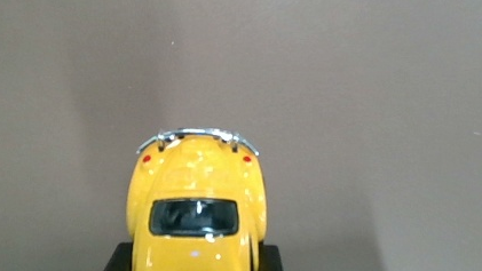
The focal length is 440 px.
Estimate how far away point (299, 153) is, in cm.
28.2
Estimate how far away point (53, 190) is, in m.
0.272
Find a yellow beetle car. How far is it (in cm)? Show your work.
Location: (197, 215)
Opposite edges: (133, 254), (258, 254)
Span in pixels = 258 - 133 = 125 px
Real span ≈ 3.9 cm
Distance from the camera = focal length × real span / span in pixels = 440 × 3.9 / 125 = 13.7 cm
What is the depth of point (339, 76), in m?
0.281
